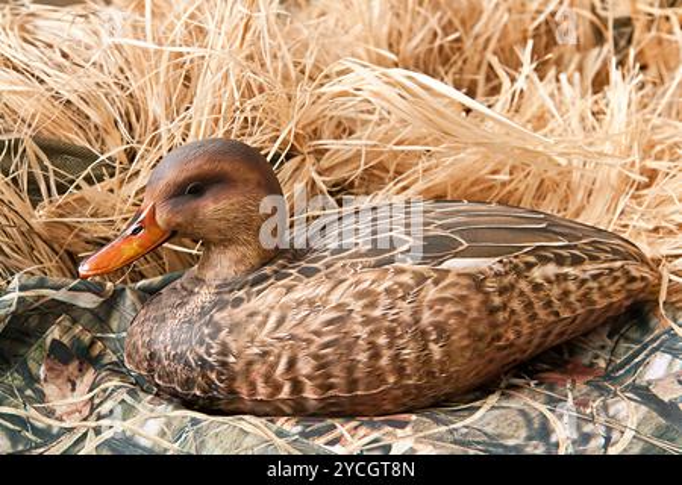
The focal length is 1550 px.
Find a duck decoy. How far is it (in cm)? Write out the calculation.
Position in the image: (352, 294)
Opposite edges: (79, 272), (652, 299)
Size in the image = √((652 - 79)² + (299 - 272)²) = 574 px
Physical size ≈ 39.0 cm
Depth = focal length × physical size / size in the image = 1550 × 39.0 / 574 = 105.3 cm
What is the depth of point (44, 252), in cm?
122.3
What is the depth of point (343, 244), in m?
1.08
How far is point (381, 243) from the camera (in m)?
1.08
